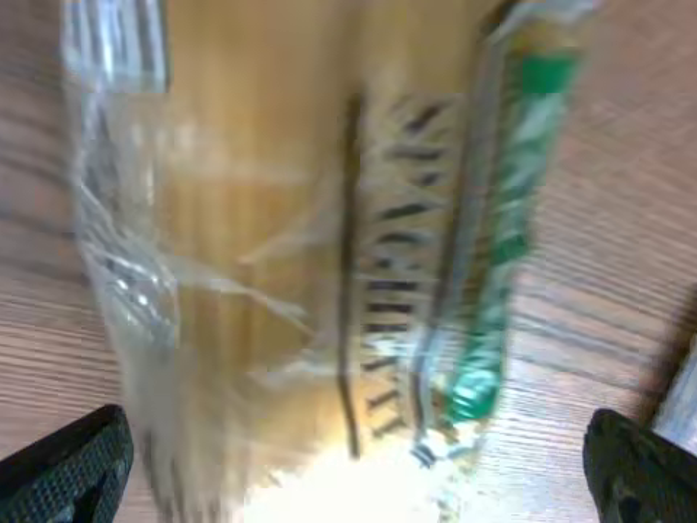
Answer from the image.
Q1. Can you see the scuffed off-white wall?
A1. No

Q2. packet visible?
A2. Yes

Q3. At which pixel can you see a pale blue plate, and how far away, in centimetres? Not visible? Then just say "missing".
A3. missing

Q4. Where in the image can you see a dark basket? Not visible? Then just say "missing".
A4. missing

Q5. please estimate depth for the spot at pixel (x=665, y=80)
Measure in centimetres. Tell me briefly.
A5. 11.7 cm, roughly.

